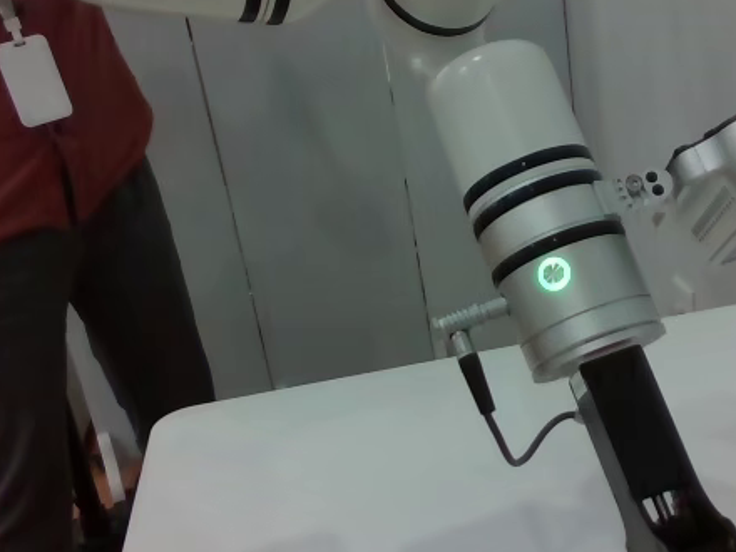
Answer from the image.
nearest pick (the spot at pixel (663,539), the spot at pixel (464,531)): The spot at pixel (663,539)
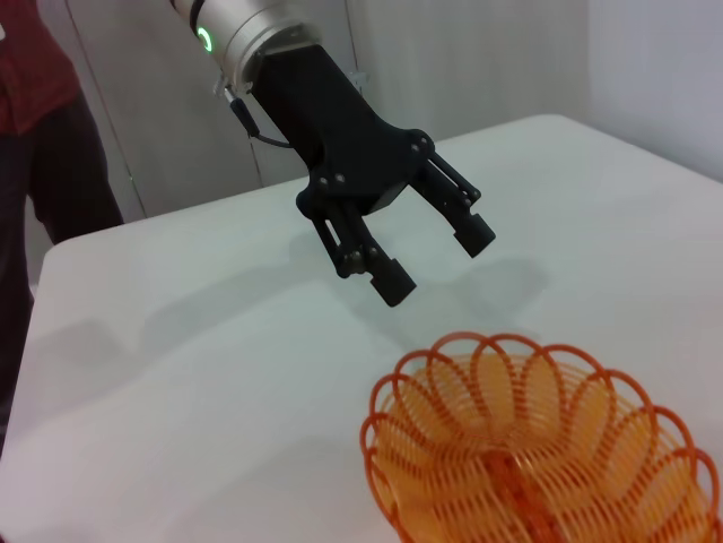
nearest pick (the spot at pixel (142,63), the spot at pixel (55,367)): The spot at pixel (55,367)
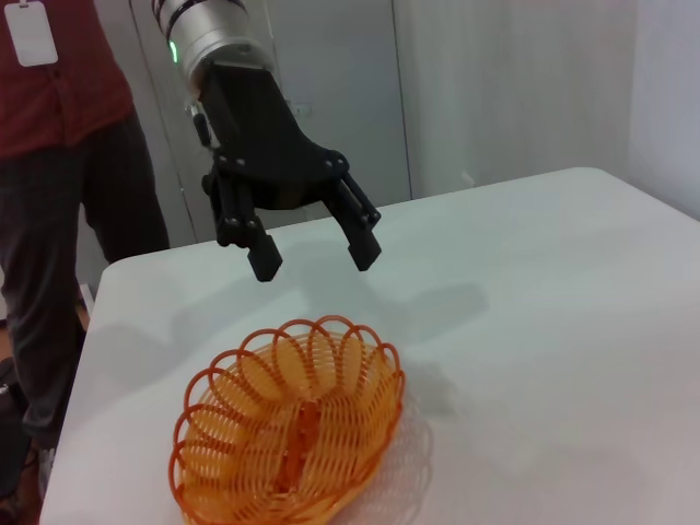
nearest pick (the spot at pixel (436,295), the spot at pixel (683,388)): The spot at pixel (683,388)
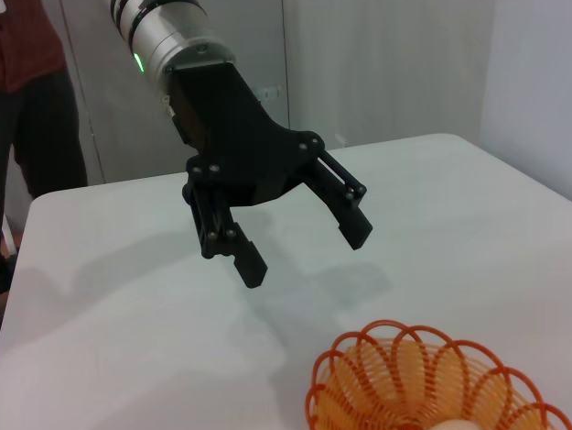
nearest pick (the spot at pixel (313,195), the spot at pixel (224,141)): The spot at pixel (224,141)
